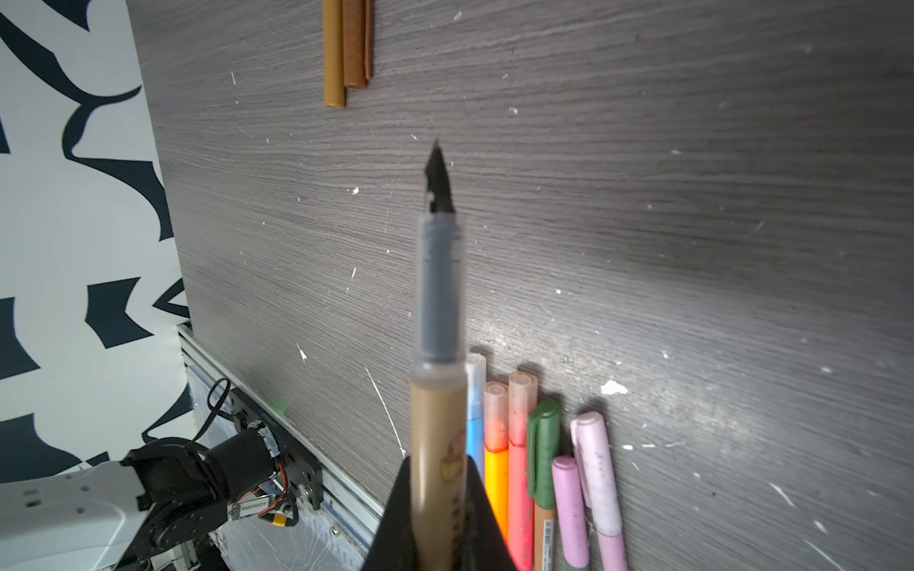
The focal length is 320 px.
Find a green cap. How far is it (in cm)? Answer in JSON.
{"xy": [544, 425], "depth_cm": 16.6}
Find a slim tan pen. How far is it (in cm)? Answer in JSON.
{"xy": [334, 92], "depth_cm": 20.6}
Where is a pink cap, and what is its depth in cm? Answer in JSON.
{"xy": [521, 381], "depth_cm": 17.3}
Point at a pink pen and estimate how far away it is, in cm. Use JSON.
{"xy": [588, 429], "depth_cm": 15.3}
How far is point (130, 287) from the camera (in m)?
0.516
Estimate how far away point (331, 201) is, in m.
0.248
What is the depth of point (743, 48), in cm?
10.5
